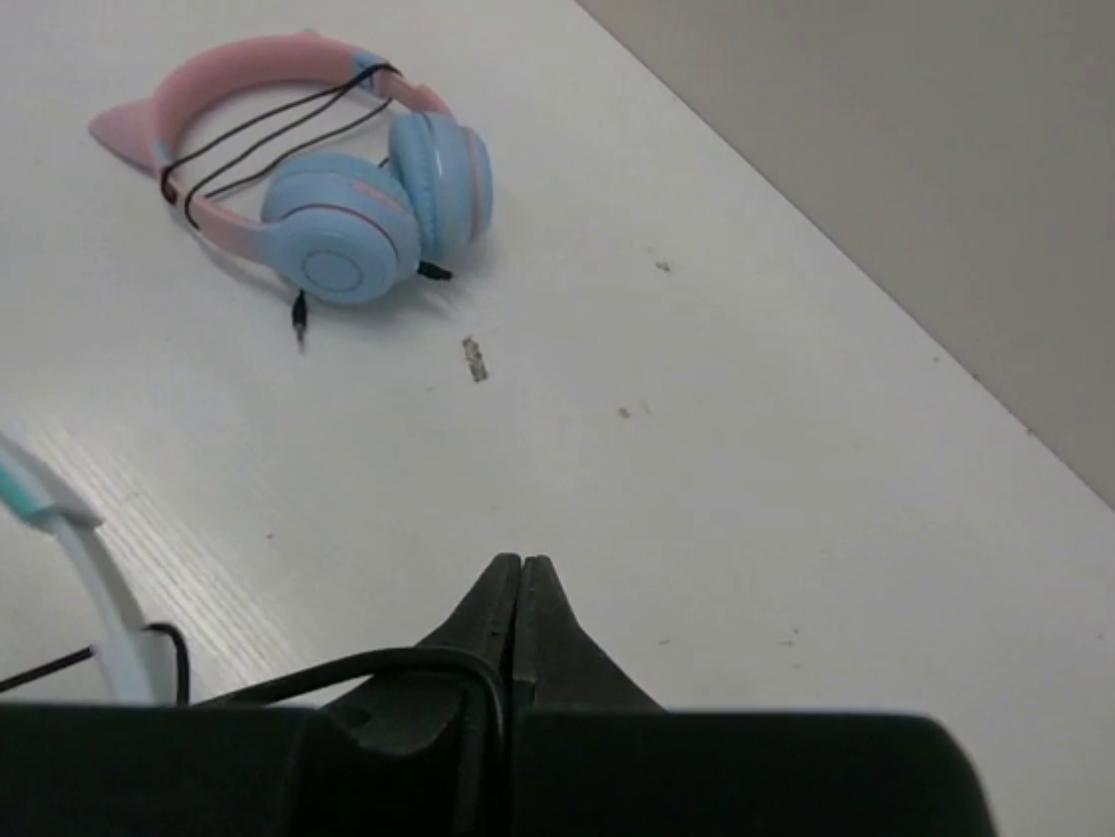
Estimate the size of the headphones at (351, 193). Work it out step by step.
Physical size: about 20.9 cm
Edges: (199, 56), (444, 278)
Size in the image = sqrt((444 - 199)^2 + (278 - 56)^2) = 331 px
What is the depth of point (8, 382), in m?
0.399
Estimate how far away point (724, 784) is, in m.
0.031
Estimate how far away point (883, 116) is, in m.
0.535
